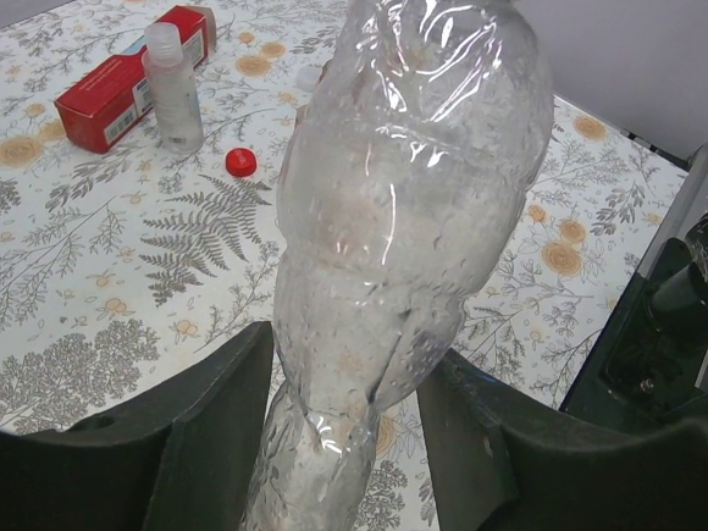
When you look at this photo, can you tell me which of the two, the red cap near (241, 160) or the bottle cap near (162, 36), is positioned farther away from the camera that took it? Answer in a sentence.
Between the red cap near (241, 160) and the bottle cap near (162, 36), the object deeper in the scene is the red cap.
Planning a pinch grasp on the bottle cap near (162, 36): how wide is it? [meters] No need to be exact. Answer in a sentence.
From the image, the width of the bottle cap near (162, 36) is estimated at 0.03 meters.
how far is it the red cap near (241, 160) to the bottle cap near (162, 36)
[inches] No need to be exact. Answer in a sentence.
distance from the red cap near (241, 160) to the bottle cap near (162, 36) is roughly 5 inches
